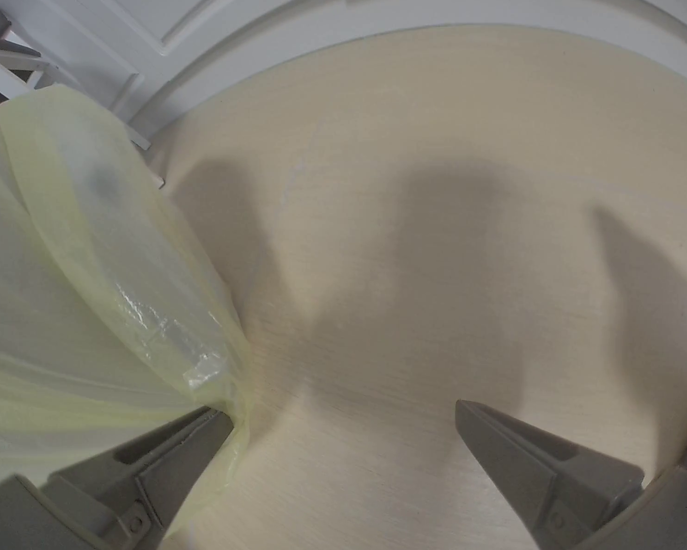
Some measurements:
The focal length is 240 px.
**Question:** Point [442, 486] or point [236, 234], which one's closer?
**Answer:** Closer: point [442, 486]

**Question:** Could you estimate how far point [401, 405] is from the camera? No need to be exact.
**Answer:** That's 102 millimeters.

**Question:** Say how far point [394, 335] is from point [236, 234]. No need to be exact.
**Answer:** Around 155 millimeters, point to point.

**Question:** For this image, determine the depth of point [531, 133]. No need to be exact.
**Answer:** Somewhere near 119 millimeters.

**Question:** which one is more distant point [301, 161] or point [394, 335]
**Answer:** Point [301, 161] is further.

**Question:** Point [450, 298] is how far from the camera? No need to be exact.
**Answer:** Depth: 110 millimeters.

